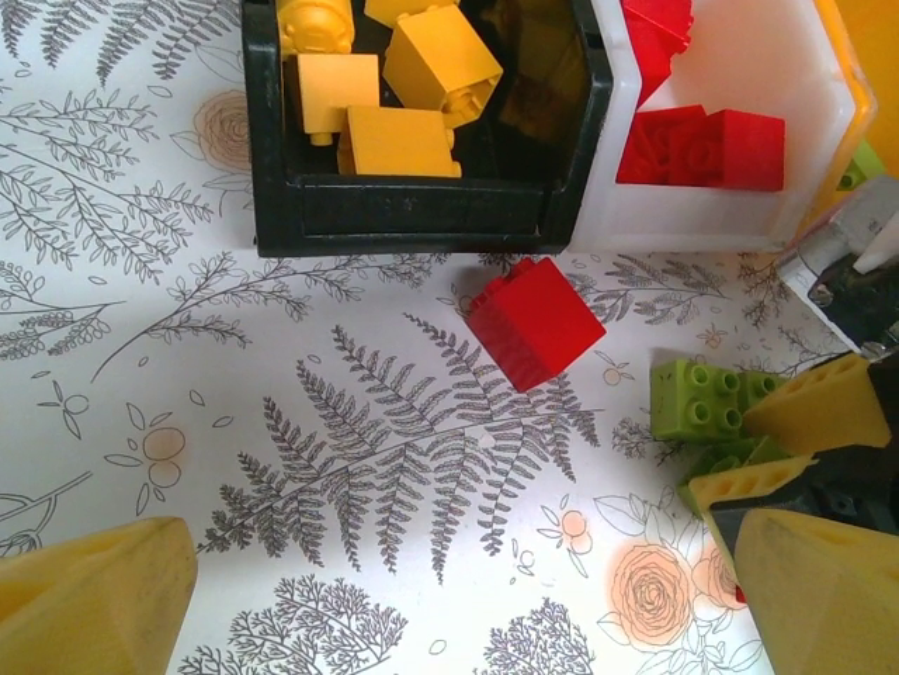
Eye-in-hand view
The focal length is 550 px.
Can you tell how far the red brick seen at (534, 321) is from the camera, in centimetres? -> 20.5 cm
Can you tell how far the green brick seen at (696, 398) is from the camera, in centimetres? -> 23.2 cm
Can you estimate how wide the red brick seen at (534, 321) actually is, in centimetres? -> 4.3 cm
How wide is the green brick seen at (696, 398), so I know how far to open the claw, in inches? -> 1.5 in
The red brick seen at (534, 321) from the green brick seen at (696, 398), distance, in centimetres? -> 8.4 cm
